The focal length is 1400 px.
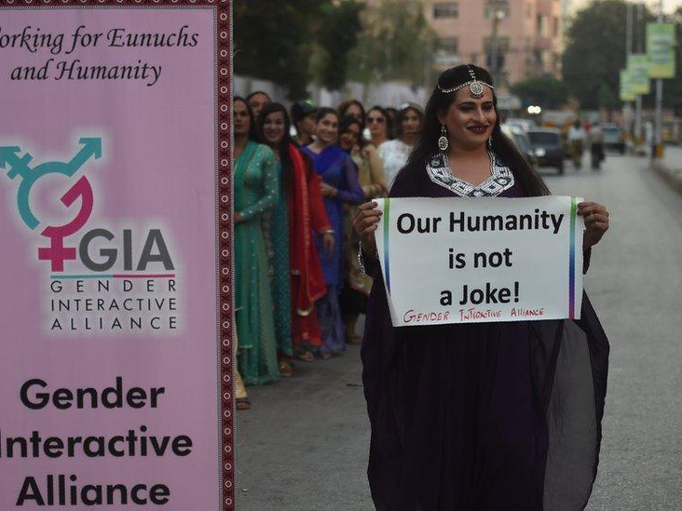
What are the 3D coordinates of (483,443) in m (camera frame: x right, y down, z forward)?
(0.42, 0.56, 4.13)

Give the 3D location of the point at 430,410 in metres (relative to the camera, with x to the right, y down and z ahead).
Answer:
(0.27, 0.47, 4.20)

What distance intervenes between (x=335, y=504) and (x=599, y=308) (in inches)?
274

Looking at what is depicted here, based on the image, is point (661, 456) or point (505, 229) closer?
point (505, 229)

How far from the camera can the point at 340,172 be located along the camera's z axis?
9696mm

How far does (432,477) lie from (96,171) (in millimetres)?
1352

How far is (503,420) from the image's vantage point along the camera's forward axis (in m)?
4.10

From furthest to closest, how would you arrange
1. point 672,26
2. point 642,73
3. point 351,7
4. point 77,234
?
point 642,73 → point 672,26 → point 351,7 → point 77,234

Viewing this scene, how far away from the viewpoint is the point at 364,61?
53.4 meters

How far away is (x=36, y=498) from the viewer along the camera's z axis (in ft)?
12.9

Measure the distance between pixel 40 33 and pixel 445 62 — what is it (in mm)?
69074

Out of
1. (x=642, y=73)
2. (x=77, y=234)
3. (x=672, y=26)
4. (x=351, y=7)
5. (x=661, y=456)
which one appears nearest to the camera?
(x=77, y=234)

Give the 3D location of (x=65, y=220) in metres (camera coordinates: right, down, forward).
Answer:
(-0.75, -0.10, 3.82)

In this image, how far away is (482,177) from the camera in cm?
429

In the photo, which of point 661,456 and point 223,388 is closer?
point 223,388

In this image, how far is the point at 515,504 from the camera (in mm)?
4116

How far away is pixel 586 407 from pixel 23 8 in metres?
2.06

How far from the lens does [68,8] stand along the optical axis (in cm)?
379

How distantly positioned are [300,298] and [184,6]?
557 cm

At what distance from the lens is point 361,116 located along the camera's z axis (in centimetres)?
1048

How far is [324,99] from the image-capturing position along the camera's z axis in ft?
108

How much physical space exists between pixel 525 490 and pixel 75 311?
1408 millimetres

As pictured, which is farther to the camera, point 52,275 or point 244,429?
point 244,429
